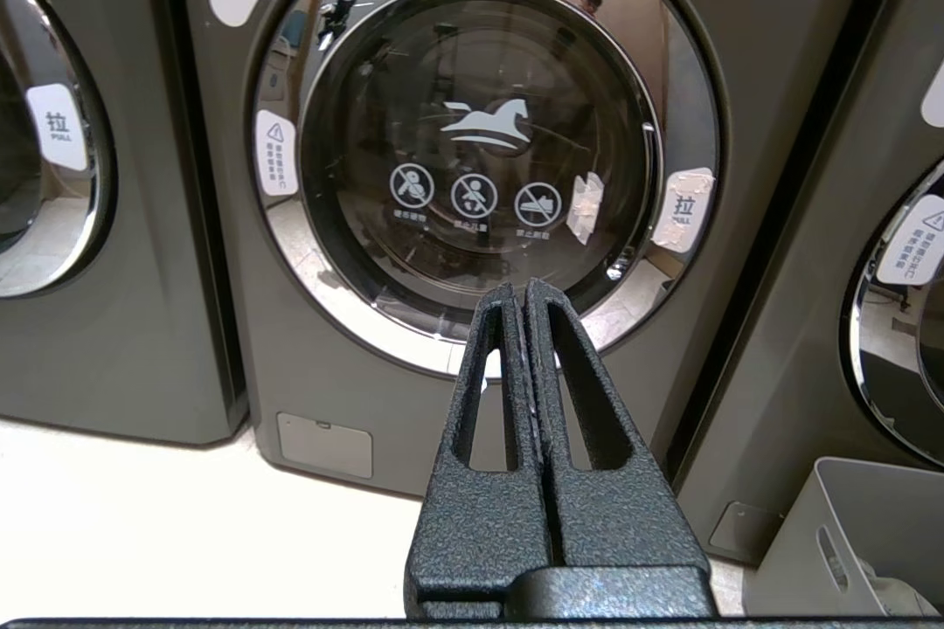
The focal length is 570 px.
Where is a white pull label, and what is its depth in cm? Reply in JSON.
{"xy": [932, 225], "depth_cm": 61.5}
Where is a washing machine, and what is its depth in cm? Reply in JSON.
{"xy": [73, 315], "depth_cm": 88.9}
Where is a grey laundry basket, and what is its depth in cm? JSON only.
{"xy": [936, 525], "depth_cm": 79.8}
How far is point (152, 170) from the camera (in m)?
0.761
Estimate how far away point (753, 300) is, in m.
0.751
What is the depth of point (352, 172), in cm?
70.3
